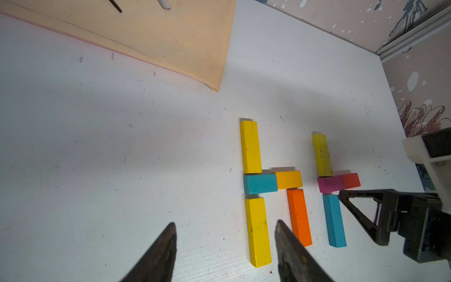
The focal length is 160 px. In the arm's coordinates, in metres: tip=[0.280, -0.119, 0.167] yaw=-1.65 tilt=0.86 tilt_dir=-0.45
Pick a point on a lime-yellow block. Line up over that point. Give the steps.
Lime-yellow block: at (256, 212)
Going straight down, the gripper lands at: (182, 207)
Gap right in the image ≈ 0.114 m
Gap up in the image ≈ -0.008 m
Image right, in the arm's axes = (cos(yaw), sin(yaw)) = (cos(-1.65), sin(-1.65)) = (-0.079, -0.997)
Image up, in the arm's axes = (-sin(yaw), cos(yaw)) = (0.997, -0.079)
Move = gap right × image right + gap up × image up = 0.114 × (-0.079, -0.997) + (-0.008) × (0.997, -0.079) = (-0.017, -0.113) m
Goal = tip + move = (0.280, -0.119) + (-0.017, -0.113) = (0.263, -0.232) m
Length of the move = √((-0.017)² + (-0.113)²) = 0.114 m
Already lined up (within 0.02 m)? 0.114 ≥ 0.02, so no
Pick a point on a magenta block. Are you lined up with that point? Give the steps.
Magenta block: at (331, 184)
Going straight down, the gripper lands at: (182, 207)
Gap right in the image ≈ 0.303 m
Gap up in the image ≈ 0.035 m
Image right, in the arm's axes = (cos(yaw), sin(yaw)) = (cos(-1.65), sin(-1.65)) = (-0.079, -0.997)
Image up, in the arm's axes = (-sin(yaw), cos(yaw)) = (0.997, -0.079)
Move = gap right × image right + gap up × image up = 0.303 × (-0.079, -0.997) + 0.035 × (0.997, -0.079) = (0.011, -0.305) m
Goal = tip + move = (0.280, -0.119) + (0.011, -0.305) = (0.291, -0.424) m
Length of the move = √(0.011² + (-0.305)²) = 0.305 m
Lined up (within 0.02 m)? 0.305 ≥ 0.02, so no
